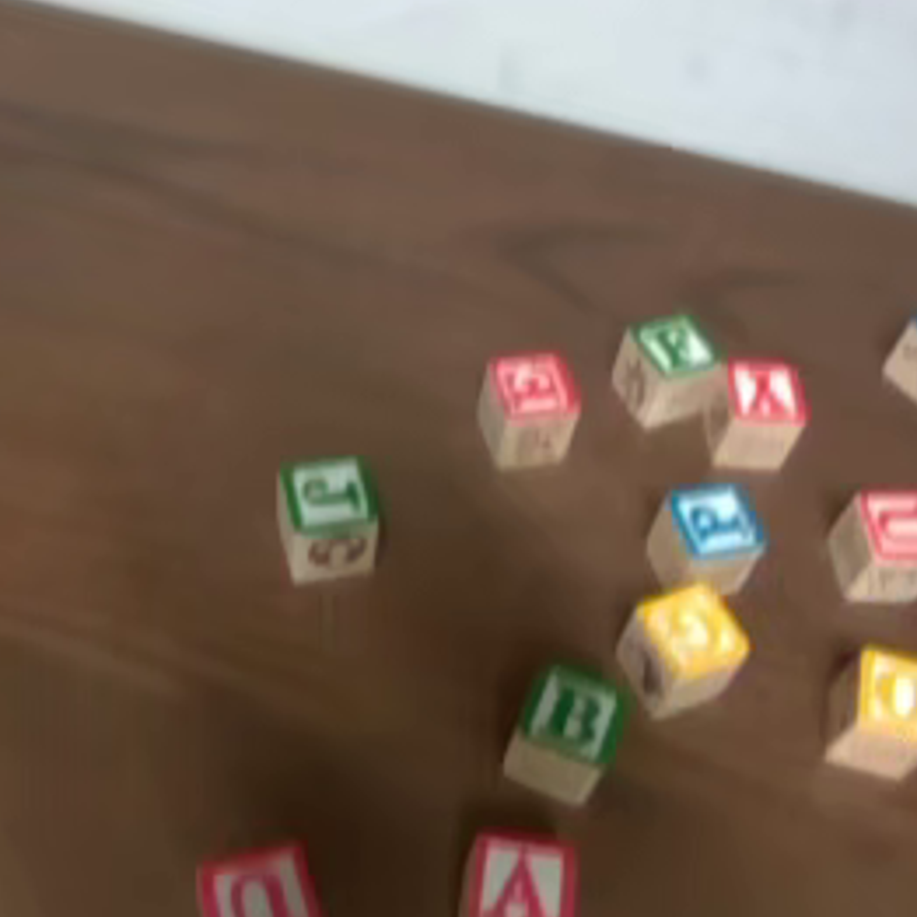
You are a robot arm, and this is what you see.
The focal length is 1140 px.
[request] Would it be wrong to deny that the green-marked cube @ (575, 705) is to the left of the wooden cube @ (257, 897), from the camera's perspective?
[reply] no
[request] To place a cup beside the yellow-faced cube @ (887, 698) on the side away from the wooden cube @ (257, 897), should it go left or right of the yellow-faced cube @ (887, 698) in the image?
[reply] right
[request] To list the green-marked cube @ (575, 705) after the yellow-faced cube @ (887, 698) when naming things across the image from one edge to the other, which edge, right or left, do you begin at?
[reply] right
